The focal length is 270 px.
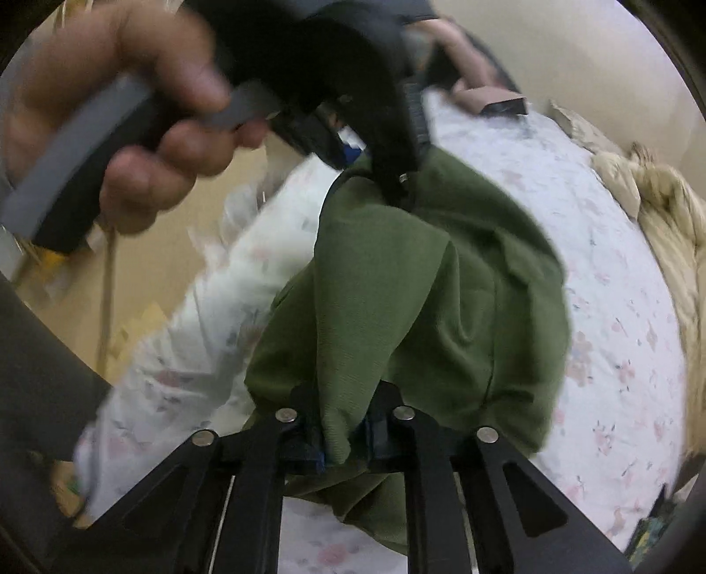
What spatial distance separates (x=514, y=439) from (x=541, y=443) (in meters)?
0.02

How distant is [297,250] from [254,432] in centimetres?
20.2

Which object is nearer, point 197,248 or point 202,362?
point 202,362

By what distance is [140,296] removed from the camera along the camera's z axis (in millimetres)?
674

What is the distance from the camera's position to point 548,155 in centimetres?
50.8

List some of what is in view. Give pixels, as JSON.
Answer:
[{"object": "pants", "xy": [419, 282]}]

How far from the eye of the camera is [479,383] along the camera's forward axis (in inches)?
4.81

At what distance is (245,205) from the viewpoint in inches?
27.41

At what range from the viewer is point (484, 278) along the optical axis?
5.73 inches

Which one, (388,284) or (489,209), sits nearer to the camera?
(388,284)

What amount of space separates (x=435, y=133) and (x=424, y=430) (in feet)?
1.68

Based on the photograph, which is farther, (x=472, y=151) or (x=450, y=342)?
(x=472, y=151)

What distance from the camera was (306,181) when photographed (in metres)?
0.32

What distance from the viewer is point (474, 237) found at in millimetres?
159

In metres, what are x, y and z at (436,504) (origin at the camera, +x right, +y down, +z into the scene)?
(0.020, 0.044, 0.042)

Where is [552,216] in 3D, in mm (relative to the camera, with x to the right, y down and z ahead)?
(349, -129, 341)

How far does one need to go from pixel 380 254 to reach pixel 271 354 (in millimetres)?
73

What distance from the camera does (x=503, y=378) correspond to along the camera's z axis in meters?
0.12
